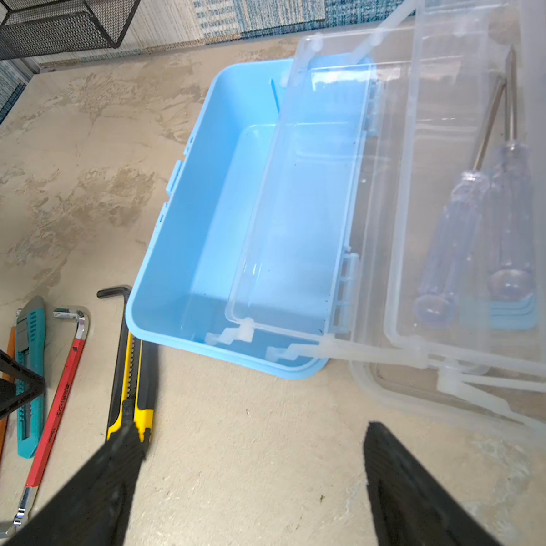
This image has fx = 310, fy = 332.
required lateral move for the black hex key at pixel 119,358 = left
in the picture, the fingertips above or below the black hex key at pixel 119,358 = below
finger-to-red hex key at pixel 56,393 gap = 29.6 cm
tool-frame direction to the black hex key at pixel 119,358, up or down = down
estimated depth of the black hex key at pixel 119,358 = 29.4 cm
